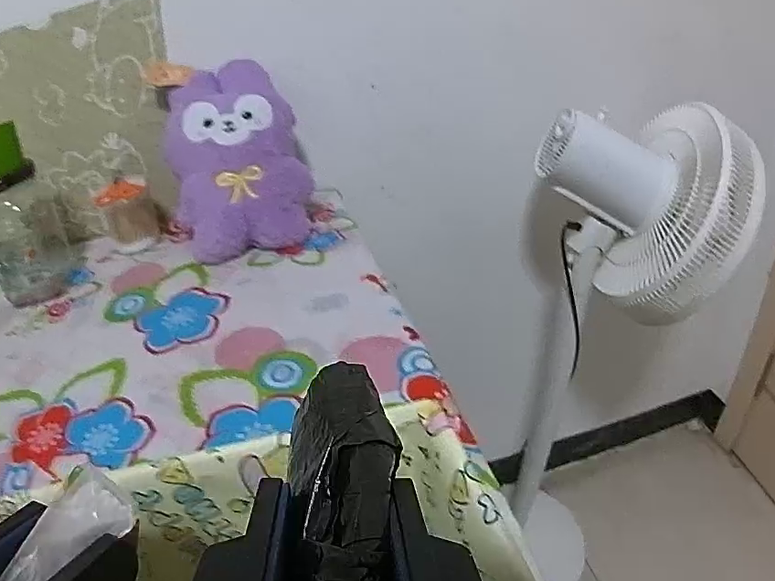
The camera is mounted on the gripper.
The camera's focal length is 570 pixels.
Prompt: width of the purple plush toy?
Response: 12.5 centimetres

